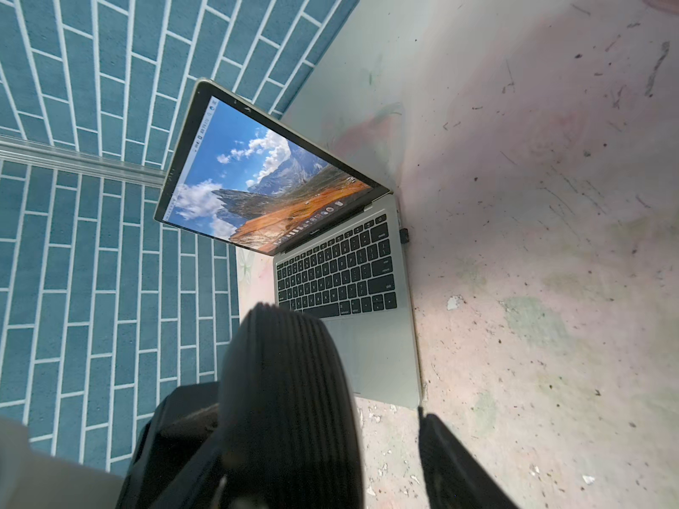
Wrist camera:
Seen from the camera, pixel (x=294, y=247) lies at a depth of 498 millimetres.
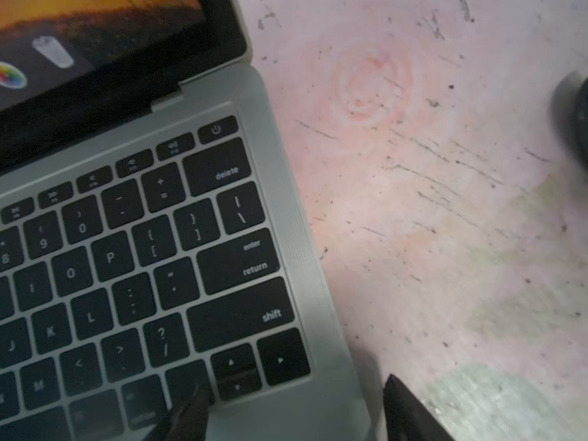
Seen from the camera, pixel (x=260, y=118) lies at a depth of 114 millimetres.
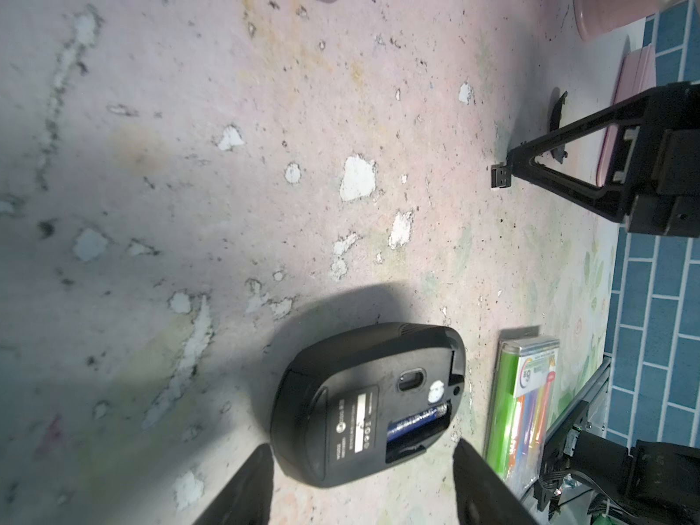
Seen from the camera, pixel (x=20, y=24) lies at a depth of 70 millimetres.
